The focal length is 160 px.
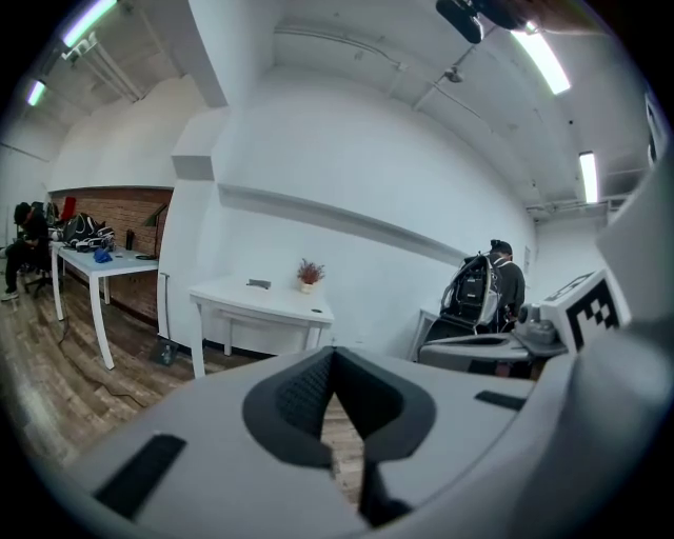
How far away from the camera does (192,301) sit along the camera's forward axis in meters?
0.667

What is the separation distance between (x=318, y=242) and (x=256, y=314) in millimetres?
804

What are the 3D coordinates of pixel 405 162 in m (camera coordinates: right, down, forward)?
(0.676, -1.044, 1.308)

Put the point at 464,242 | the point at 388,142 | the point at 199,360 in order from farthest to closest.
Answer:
the point at 464,242 → the point at 388,142 → the point at 199,360

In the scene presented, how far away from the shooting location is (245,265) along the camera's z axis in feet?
4.064

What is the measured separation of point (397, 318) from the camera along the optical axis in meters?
1.578

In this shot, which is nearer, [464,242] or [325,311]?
[325,311]

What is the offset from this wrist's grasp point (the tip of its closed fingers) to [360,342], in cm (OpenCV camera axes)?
(23.4, 68.7, 139.7)

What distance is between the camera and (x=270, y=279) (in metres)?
1.289

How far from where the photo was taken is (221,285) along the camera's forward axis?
2.857ft

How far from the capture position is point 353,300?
145.5cm

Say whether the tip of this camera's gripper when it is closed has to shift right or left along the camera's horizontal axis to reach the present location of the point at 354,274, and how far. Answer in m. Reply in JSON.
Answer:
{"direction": "right", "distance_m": 0.153}

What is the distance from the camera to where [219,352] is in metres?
1.188

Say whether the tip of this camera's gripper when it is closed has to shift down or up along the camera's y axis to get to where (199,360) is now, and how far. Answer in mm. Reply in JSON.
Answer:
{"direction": "down", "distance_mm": 522}

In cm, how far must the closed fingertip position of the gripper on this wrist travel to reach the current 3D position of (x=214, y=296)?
85.0

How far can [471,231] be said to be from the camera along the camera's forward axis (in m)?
1.563

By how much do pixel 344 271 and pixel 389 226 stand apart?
583 mm

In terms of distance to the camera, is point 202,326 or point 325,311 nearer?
point 325,311

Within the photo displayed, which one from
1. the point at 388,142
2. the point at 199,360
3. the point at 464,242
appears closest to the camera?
the point at 199,360

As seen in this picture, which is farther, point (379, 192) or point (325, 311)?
point (379, 192)

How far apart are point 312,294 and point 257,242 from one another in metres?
0.633

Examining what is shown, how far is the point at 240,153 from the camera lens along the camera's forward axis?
0.997 m

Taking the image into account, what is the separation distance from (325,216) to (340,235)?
211 mm

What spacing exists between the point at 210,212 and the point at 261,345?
1220 mm

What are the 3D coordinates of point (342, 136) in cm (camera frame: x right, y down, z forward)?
(5.4, -117.2, 115.6)

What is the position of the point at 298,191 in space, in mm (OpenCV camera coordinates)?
(-293, -604, 1132)

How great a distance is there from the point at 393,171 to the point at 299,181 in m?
0.855
